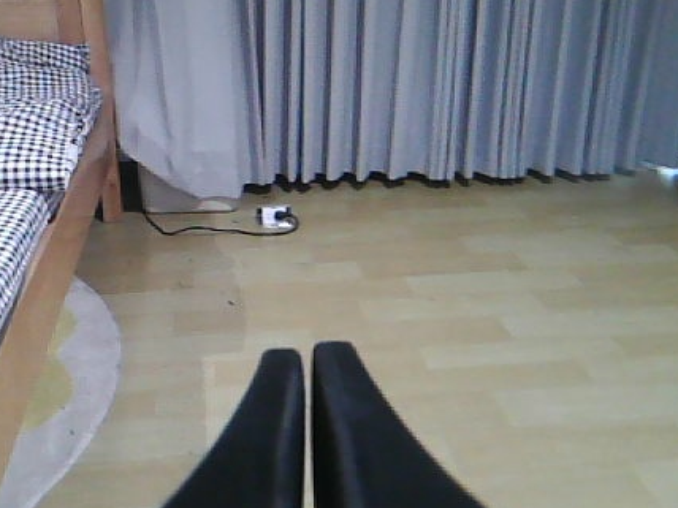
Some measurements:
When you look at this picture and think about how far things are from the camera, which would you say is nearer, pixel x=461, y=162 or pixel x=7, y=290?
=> Pixel x=7, y=290
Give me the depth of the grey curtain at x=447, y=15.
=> 2.66 m
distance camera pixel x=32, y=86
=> 2.07 m
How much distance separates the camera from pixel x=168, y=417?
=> 1.64 m
